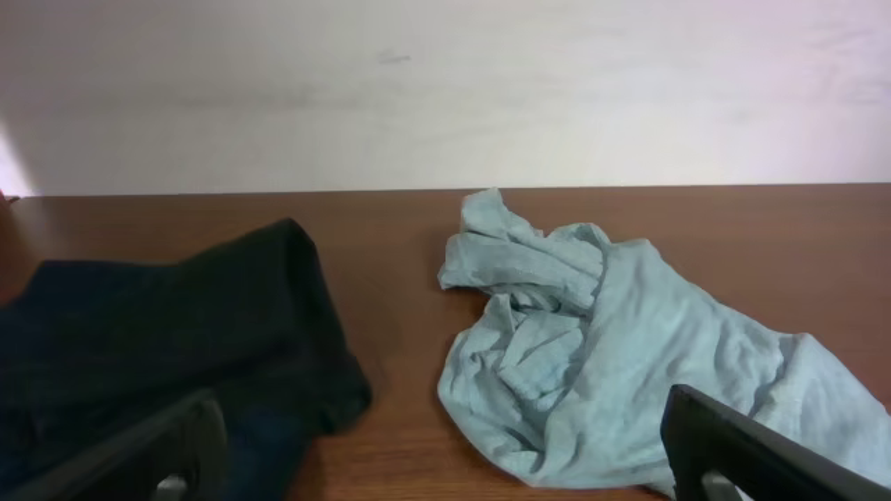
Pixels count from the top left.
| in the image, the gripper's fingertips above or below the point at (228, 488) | Above. |
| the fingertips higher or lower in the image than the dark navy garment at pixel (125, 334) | Lower. |
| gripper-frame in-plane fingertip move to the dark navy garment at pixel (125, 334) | Left by 8 inches / down by 4 inches. |
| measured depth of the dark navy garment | 11 inches. |
